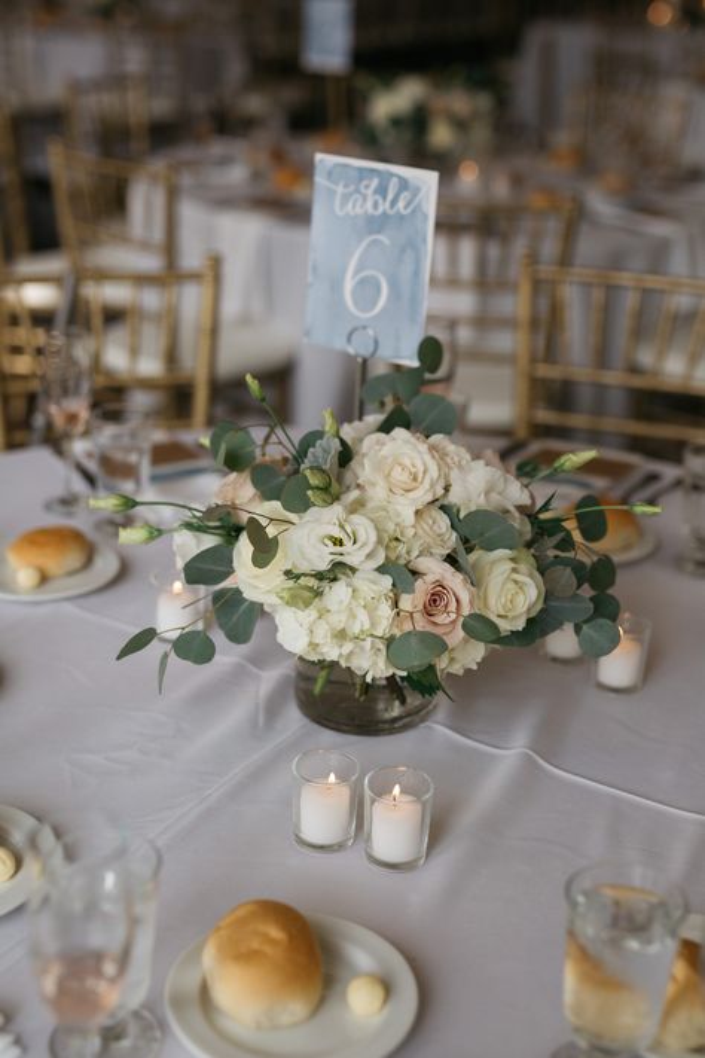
The watercolor blue table card seen at (x=369, y=256) width? Answer in m.
Edge to edge, the watercolor blue table card seen at (x=369, y=256) spans 0.10 m.
Judging by the image, how wide do you think the bread roll seen at (x=264, y=966) is? Answer in m.
For the bread roll seen at (x=264, y=966), the width is 0.07 m.
How long would the drinking glass seen at (x=67, y=402) be if I held it up to a ruler? Answer in m.
The real-world length of the drinking glass seen at (x=67, y=402) comes to approximately 0.19 m.
What's the actual width across the glass votive holder seen at (x=324, y=799)? Answer in m.
Width-wise, the glass votive holder seen at (x=324, y=799) comes in at 0.04 m.
What would a ruler say the watercolor blue table card seen at (x=369, y=256) is, lengthwise? Answer in m.
A ruler laid along the watercolor blue table card seen at (x=369, y=256) would read about 0.16 m.
I want to know how far the watercolor blue table card seen at (x=369, y=256) is from the camera. Answer in m.
The distance from the camera to the watercolor blue table card seen at (x=369, y=256) comes out to 1.72 m.
